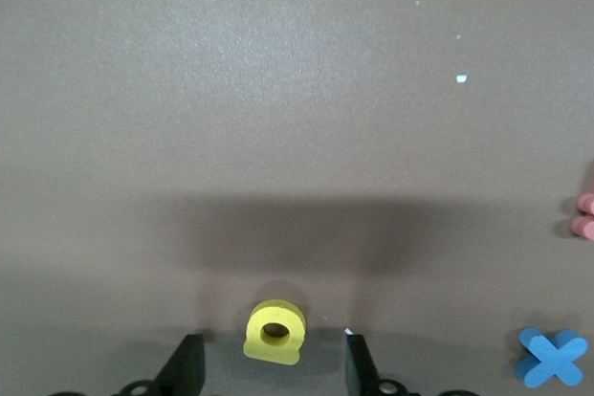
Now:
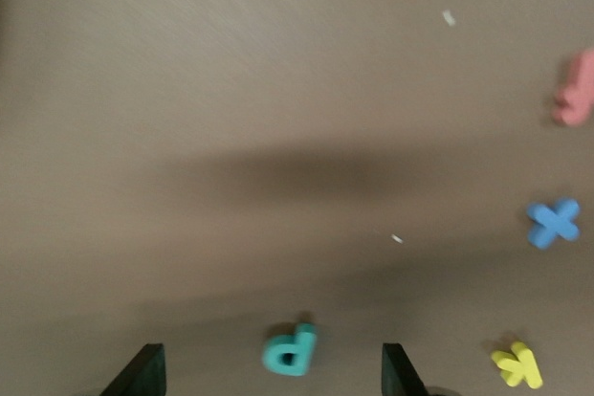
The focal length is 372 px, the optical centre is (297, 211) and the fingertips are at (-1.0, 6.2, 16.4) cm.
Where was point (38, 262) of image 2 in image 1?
out of view
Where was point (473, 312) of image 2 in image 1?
out of view
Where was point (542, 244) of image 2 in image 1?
[532, 381]
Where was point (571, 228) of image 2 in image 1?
[573, 370]
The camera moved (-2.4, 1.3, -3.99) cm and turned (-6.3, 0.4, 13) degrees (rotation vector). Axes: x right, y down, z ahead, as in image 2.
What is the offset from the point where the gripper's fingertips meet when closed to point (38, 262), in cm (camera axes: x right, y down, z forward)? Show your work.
Same point in image 1: out of view, so can't triangulate
Estimated depth: about 19.4 cm
Right of the camera: about -13.7 cm
Down from the camera: about 2.7 cm
From the fingertips = (right, down, depth) - fingertips = (-13.7, 2.7, 19.4) - (-1.0, 6.2, 16.4) = (-12.7, -3.5, 3.0) cm
Between the fingers? no
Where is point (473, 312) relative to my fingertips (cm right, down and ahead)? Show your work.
Same point in image 1: out of view, so can't triangulate
Estimated depth: about 22.0 cm
Right of the camera = (x - centre x) * depth / focal length = (473 - 297) * 22.0 / 372 = 10.4 cm
Down from the camera = (y - centre y) * depth / focal length = (312 - 211) * 22.0 / 372 = 6.0 cm
From the fingertips = (right, down, depth) - fingertips = (10.4, 6.0, 22.0) - (-1.0, 6.2, 16.4) = (11.4, -0.2, 5.6) cm
Between the fingers? no
